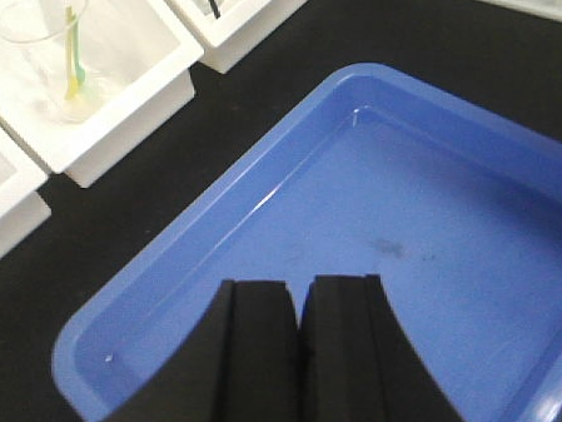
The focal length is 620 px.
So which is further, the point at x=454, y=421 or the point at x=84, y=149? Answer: the point at x=84, y=149
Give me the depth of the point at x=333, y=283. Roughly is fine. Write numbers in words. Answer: one hundred seven millimetres
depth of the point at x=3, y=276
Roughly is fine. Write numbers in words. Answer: four hundred ninety millimetres
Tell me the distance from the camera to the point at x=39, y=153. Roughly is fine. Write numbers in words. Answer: four hundred fifty-six millimetres
